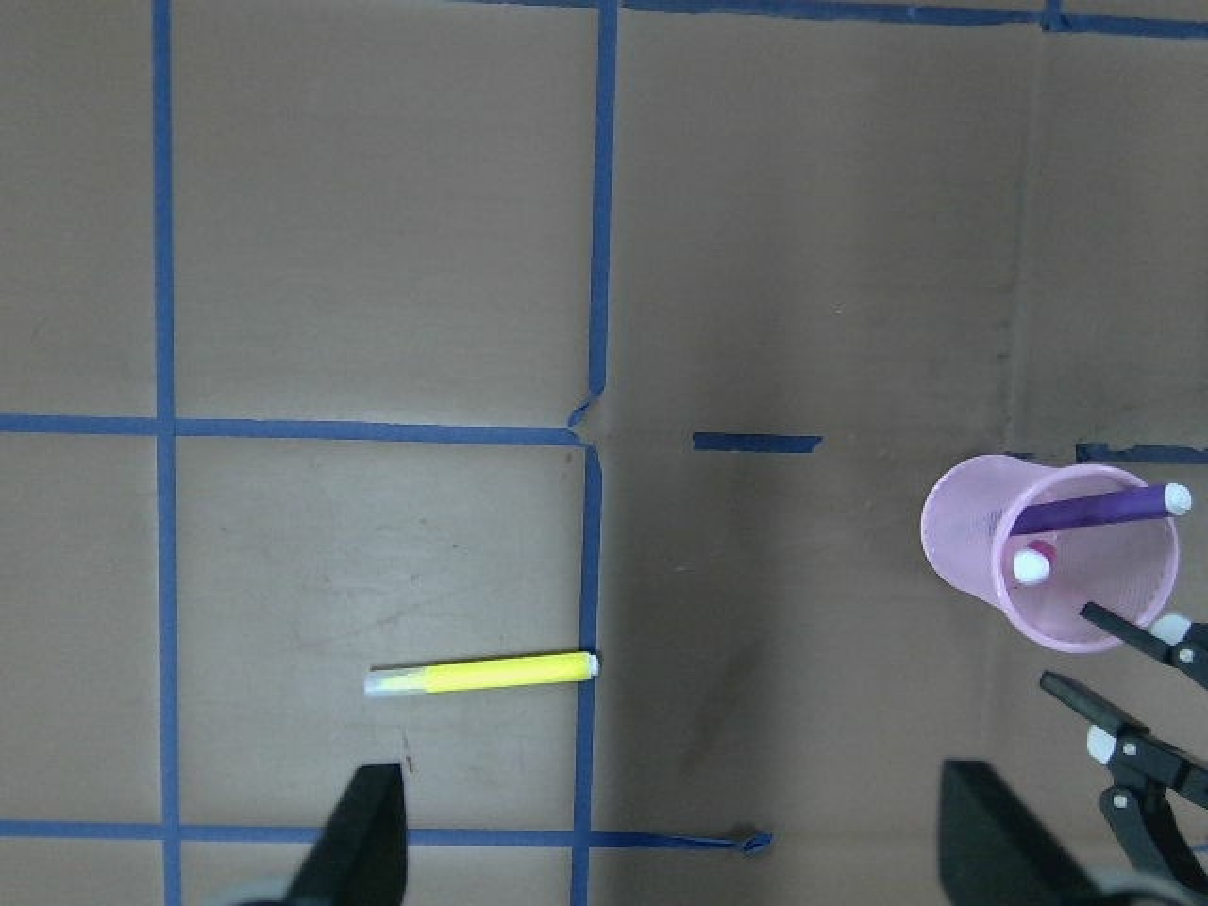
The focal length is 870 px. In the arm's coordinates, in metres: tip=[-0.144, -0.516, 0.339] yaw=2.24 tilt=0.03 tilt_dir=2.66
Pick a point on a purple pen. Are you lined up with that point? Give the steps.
Purple pen: at (1086, 506)
Where the gripper would land: (613, 502)
Gap right in the image ≈ 0.222 m
Gap up in the image ≈ 0.007 m
Image right, in the arm's axes = (cos(yaw), sin(yaw)) = (cos(2.24), sin(2.24)) = (-0.620, 0.784)
Image up, in the arm's axes = (-sin(yaw), cos(yaw)) = (-0.784, -0.620)
Move = gap right × image right + gap up × image up = 0.222 × (-0.620, 0.784) + 0.007 × (-0.784, -0.620) = (-0.143, 0.170) m
Target = tip + move = (-0.144, -0.516) + (-0.143, 0.170) = (-0.287, -0.346) m
Length of the move = √((-0.143)² + 0.170²) = 0.222 m
Lined up (within 0.02 m)? 0.222 ≥ 0.02, so no
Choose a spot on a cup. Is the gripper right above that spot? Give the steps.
Cup: at (982, 569)
Where the gripper would land: (613, 502)
Gap right in the image ≈ 0.174 m
Gap up in the image ≈ -0.023 m
Image right, in the arm's axes = (cos(yaw), sin(yaw)) = (cos(2.24), sin(2.24)) = (-0.620, 0.784)
Image up, in the arm's axes = (-sin(yaw), cos(yaw)) = (-0.784, -0.620)
Move = gap right × image right + gap up × image up = 0.174 × (-0.620, 0.784) + (-0.023) × (-0.784, -0.620) = (-0.090, 0.151) m
Target = tip + move = (-0.144, -0.516) + (-0.090, 0.151) = (-0.234, -0.365) m
Length of the move = √((-0.090)² + 0.151²) = 0.176 m
Lined up (within 0.02 m)? 0.176 ≥ 0.02, so no
